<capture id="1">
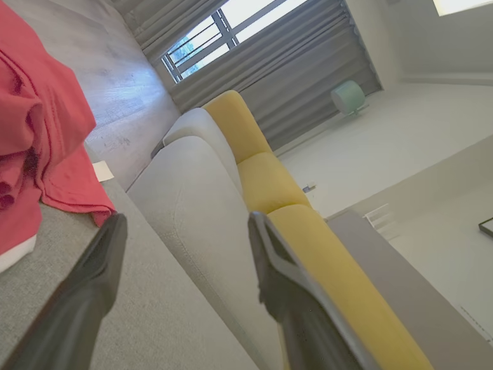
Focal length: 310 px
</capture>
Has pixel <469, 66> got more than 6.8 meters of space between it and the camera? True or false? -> false
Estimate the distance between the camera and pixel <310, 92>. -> 3.72 meters
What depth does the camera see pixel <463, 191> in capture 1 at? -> 2.12 meters
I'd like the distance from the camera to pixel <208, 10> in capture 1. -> 3.32 meters
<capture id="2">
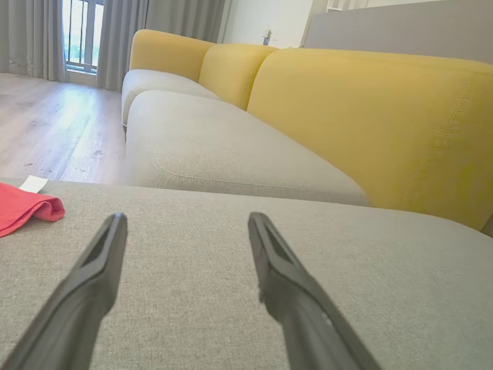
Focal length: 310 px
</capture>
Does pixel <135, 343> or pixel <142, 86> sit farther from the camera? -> pixel <142, 86>
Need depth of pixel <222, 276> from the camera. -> 0.27 meters
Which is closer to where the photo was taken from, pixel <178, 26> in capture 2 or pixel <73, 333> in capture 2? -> pixel <73, 333> in capture 2
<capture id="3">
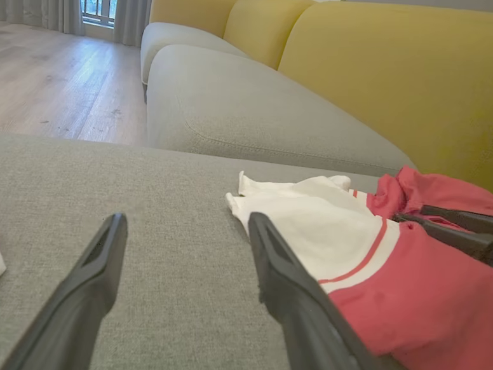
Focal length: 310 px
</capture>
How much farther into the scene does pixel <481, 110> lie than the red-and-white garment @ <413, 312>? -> 0.54 meters
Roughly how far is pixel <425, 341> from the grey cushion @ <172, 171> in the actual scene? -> 0.23 meters
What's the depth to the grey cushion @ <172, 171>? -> 0.30 meters
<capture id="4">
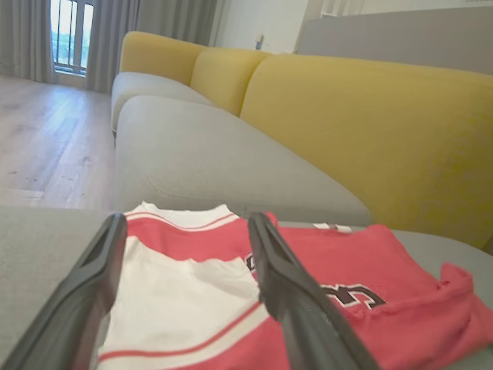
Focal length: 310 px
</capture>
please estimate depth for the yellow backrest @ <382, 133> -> 0.85 meters
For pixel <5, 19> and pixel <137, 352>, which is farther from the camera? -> pixel <5, 19>
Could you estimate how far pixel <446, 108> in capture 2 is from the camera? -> 0.76 meters
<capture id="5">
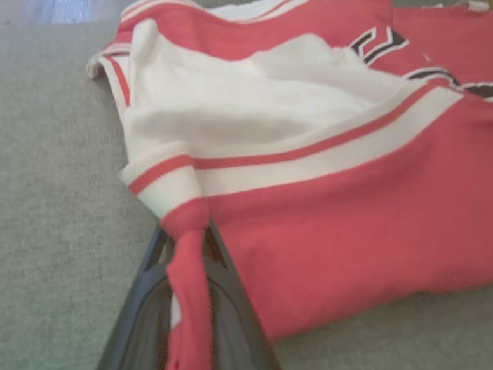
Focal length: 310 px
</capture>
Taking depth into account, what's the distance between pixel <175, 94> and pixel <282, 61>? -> 0.06 meters
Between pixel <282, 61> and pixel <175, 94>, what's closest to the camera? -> pixel <175, 94>
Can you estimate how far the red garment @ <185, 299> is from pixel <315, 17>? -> 0.21 meters
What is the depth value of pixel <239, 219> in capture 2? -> 0.39 meters
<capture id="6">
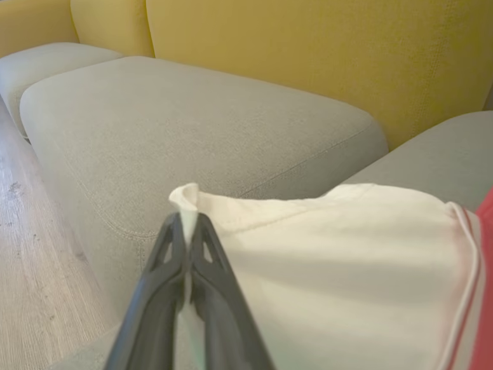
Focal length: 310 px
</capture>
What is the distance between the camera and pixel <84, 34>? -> 1.93 meters
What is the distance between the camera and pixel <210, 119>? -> 0.58 meters
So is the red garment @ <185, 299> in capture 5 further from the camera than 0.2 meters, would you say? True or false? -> false
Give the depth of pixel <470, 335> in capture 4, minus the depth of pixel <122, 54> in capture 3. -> -2.34 meters
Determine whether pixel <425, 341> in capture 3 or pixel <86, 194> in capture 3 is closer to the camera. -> pixel <425, 341> in capture 3
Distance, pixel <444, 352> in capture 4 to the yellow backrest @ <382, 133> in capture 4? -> 0.66 meters
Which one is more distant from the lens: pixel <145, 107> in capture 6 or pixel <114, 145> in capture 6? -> pixel <145, 107> in capture 6
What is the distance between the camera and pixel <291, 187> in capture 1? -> 1.96 meters
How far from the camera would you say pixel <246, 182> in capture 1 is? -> 2.35 meters
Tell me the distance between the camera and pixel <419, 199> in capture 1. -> 2.09 meters
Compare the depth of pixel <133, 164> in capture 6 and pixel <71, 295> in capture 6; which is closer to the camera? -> pixel <133, 164> in capture 6
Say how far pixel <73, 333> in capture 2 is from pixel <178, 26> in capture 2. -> 3.76 meters
